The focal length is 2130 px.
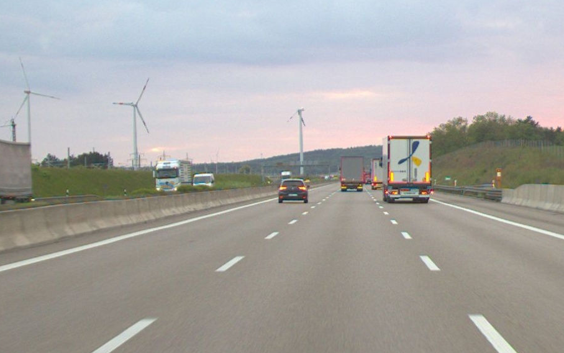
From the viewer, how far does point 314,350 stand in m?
19.0

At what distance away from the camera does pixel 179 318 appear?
76.5 ft

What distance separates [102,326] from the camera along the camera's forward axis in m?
22.2

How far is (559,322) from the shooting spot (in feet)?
73.9

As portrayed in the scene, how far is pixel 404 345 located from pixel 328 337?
1.16m

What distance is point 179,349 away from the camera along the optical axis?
62.8ft

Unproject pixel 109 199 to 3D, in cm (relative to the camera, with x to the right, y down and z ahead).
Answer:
(-478, 62, 5921)

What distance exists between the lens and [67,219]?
49.2 metres

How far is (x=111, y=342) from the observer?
20.1 m

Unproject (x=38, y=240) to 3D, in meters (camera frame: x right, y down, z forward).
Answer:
(-5.10, 1.33, 44.76)

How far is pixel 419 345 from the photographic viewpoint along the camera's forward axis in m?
19.3

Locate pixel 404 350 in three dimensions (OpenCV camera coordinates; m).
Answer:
(1.09, 1.55, 18.95)

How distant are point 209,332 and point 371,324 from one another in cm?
202

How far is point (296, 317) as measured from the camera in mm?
23376
